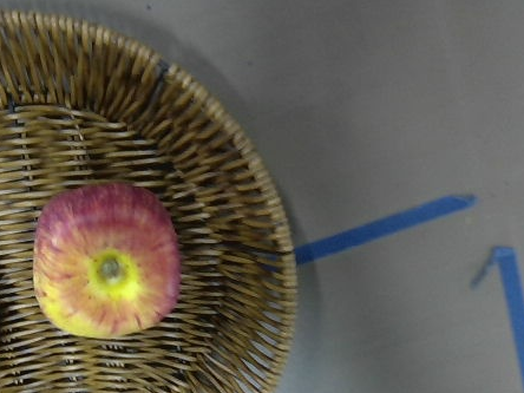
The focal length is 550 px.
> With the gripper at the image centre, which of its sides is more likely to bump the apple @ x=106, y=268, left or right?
left
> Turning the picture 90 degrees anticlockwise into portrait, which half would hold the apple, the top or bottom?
bottom
